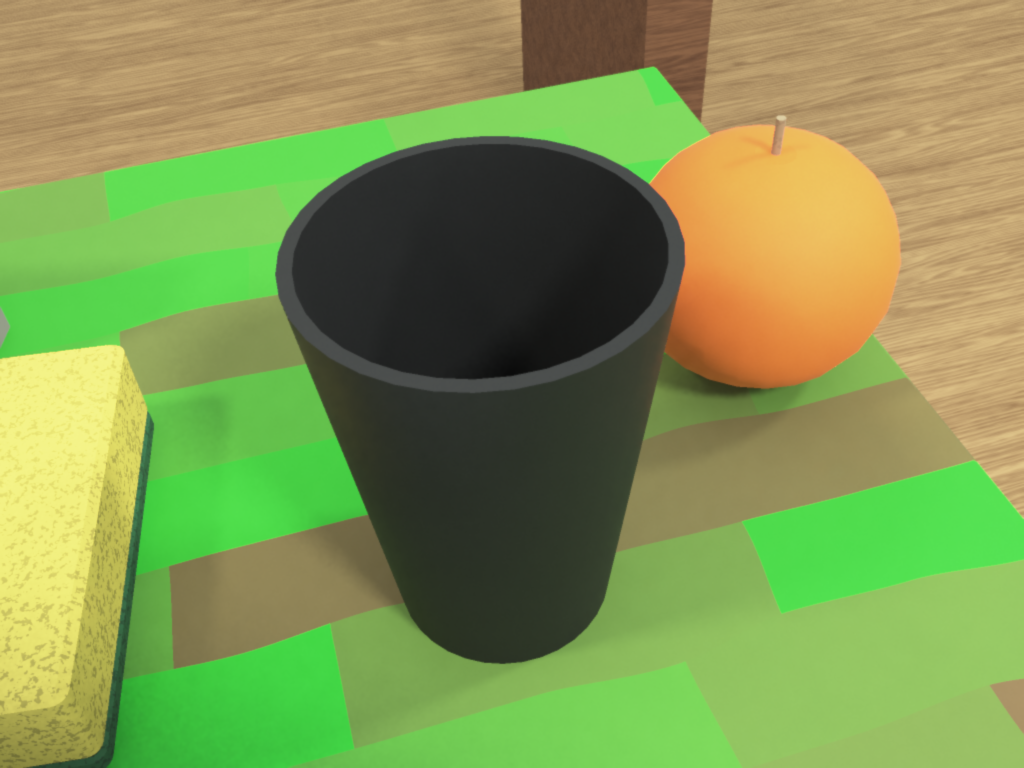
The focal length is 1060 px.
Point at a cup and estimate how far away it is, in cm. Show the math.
Position in the image: (483, 300)
Opposite edges: (430, 142), (609, 578)
Size in the image = √((609 − 430)² + (578 − 142)²) = 471 px
Real size ≈ 10.4 cm
Distance from the camera = focal length × real size / size in the image = 1060 × 10.4 / 471 = 23.4 cm
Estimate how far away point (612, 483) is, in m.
0.21
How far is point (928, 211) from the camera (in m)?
1.53
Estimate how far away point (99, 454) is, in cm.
25.7
